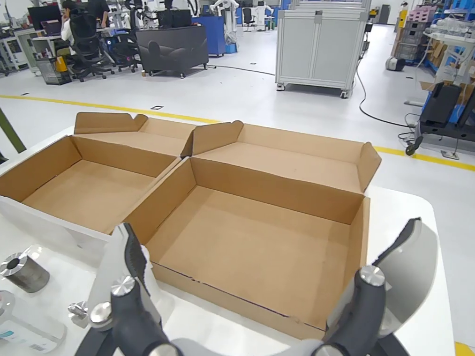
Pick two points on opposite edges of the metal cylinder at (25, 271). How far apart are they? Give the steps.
Actual size: about 3.9 cm
Endpoints: (14, 284), (35, 262)
Size in pixels = sqrt((35 - 14)^2 + (284 - 262)^2) = 30 px
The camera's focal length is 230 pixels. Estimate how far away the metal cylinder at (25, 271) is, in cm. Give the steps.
Depth = focal length * actual size / size in pixels = 230 * 3.9 / 30 = 29.9 cm
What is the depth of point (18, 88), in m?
3.316
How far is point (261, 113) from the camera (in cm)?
224.4
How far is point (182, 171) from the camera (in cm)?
41.7
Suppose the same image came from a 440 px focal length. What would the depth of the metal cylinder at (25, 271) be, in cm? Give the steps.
Depth = focal length * actual size / size in pixels = 440 * 3.9 / 30 = 57.2 cm
